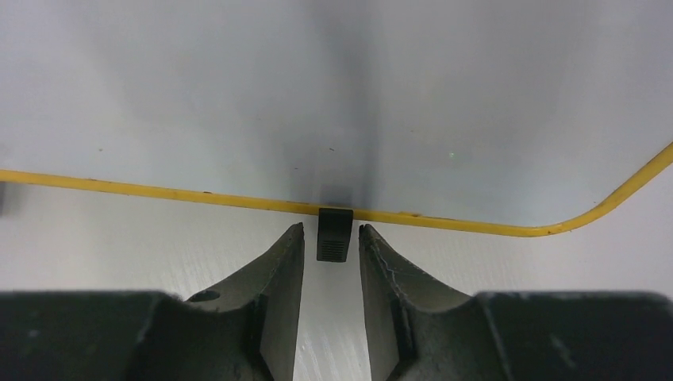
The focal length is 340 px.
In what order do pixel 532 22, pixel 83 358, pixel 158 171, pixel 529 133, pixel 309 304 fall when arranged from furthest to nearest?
pixel 309 304 > pixel 158 171 > pixel 529 133 > pixel 532 22 > pixel 83 358

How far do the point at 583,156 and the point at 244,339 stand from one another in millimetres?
113

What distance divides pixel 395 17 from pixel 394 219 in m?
0.08

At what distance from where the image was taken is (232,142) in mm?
112

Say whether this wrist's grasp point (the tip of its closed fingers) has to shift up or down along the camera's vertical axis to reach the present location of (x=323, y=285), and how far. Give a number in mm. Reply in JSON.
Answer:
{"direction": "down", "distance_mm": 28}

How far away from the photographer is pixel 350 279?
0.16 metres

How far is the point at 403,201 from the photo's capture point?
13.1 centimetres

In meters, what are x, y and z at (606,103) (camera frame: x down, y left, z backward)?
(-0.024, -0.073, -0.092)

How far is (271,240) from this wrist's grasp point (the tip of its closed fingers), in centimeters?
3.2

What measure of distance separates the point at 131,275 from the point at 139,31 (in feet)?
0.38

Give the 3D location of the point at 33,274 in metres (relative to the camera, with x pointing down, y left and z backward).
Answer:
(0.037, 0.136, -0.154)

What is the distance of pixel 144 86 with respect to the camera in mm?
98

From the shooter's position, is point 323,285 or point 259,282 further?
point 323,285

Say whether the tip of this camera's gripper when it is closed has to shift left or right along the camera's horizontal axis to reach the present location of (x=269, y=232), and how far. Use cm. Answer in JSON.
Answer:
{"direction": "left", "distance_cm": 2.9}

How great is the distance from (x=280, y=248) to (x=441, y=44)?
7.5 cm

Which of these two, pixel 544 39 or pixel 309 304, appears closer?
pixel 544 39

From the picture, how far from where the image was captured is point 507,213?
0.438 feet

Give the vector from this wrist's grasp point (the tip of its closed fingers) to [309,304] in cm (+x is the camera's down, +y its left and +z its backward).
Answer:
(3.7, 1.0, -1.3)

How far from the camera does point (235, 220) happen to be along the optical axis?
0.16 m

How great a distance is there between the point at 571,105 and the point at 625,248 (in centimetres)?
13.1

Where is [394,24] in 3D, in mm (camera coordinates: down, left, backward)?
(-39, -14, -79)

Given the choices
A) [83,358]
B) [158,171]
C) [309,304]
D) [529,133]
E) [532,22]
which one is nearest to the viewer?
[83,358]

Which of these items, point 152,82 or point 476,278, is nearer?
point 152,82

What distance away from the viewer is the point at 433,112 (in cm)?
9.8

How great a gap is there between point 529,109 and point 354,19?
55 millimetres

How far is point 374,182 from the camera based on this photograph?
0.12 metres

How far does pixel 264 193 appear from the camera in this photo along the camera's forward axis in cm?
13.2
